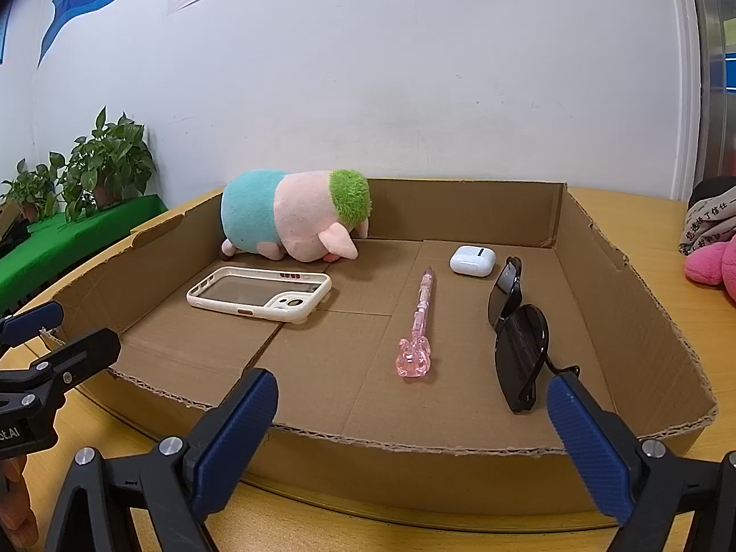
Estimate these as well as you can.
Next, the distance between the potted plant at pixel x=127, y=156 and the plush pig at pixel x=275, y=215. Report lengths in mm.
From the potted plant at pixel x=127, y=156 to the plush pig at pixel x=275, y=215 it is 956 millimeters.
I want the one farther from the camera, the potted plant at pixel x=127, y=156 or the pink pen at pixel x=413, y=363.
Measured from the camera, the farther of the potted plant at pixel x=127, y=156 and the pink pen at pixel x=413, y=363 is the potted plant.
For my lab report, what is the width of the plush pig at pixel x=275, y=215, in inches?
Width-wise, the plush pig at pixel x=275, y=215 comes in at 3.6 inches.
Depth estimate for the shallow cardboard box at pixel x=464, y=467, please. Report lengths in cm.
From where the picture was taken, the shallow cardboard box at pixel x=464, y=467 is about 10.4 centimeters away.
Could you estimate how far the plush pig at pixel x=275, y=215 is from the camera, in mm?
The range from the camera to the plush pig at pixel x=275, y=215 is 341 millimeters.
